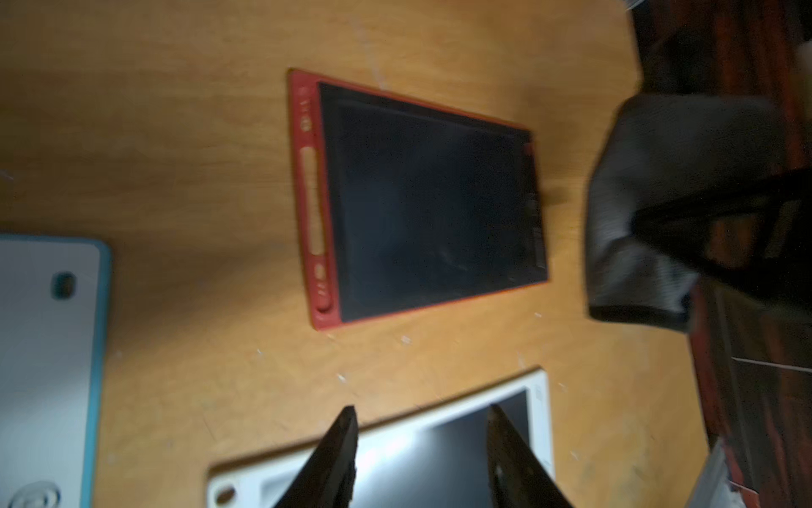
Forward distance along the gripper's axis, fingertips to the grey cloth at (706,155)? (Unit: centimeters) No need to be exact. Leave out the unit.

11

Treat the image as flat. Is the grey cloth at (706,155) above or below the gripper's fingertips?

above

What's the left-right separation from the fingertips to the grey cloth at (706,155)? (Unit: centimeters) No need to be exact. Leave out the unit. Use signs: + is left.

-17

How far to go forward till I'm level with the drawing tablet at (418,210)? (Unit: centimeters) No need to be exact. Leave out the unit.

14

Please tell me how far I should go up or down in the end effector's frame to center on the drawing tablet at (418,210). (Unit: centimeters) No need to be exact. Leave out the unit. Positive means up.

2

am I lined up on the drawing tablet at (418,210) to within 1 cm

no

